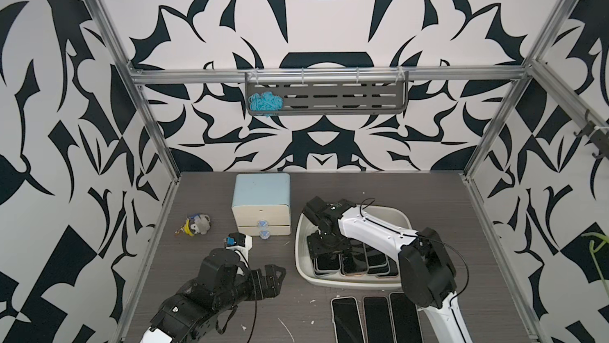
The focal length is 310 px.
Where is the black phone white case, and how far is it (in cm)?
(378, 317), 86.2 cm
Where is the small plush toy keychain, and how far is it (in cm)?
(198, 223), 101.4 cm
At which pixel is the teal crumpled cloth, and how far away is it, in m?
(266, 101), 0.922 m
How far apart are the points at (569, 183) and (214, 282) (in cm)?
90.0
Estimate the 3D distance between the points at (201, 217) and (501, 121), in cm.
105.6
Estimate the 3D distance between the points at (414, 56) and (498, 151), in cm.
46.8
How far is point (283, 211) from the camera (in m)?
0.937
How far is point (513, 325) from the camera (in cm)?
87.2
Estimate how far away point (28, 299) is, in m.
0.615
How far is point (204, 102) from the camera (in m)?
1.024
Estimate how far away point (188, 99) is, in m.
1.018
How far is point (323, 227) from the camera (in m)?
0.740
